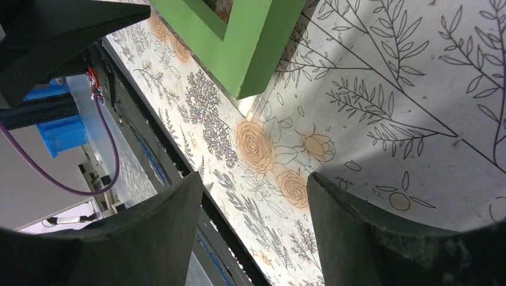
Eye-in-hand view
how far forward must the claw go to be level with the cloth @ (253,203)
[millimetres]
About 18 millimeters, forward only.

How far laterally do the gripper fingers have to travel to be aligned with the cloth @ (253,203) (millimetres)?
Close to 1 millimeter to the left.

